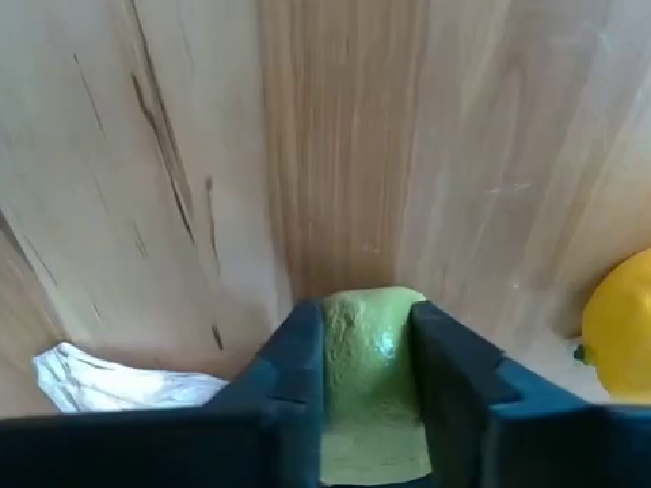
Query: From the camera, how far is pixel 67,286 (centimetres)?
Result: approx. 11.1 centimetres
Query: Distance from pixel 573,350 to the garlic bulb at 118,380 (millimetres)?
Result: approx. 158 millimetres
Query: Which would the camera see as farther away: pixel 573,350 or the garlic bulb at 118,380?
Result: pixel 573,350
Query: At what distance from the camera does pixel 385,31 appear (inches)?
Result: approx. 3.4 inches
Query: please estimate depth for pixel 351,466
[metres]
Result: approx. 0.102 metres
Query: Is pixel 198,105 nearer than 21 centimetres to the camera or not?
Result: yes
